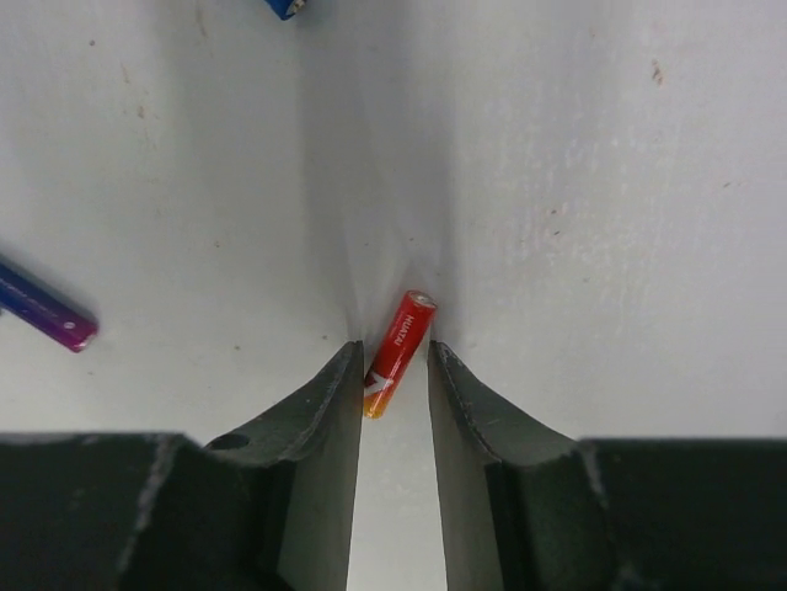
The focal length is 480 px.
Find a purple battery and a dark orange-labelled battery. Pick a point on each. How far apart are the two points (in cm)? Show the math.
Purple battery: pixel (22, 298), depth ≈ 14.8 cm
Dark orange-labelled battery: pixel (416, 310), depth ≈ 14.2 cm
Offset across the image ≈ 12.3 cm
Depth offset = 14.8 − 14.2 = 0.6 cm
Straight-line distance = √(offset across the image² + depth offset²) = √(12.3² + 0.6²) = 12.3 cm
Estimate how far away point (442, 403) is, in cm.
10.0
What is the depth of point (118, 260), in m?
0.148
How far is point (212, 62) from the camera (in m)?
0.124
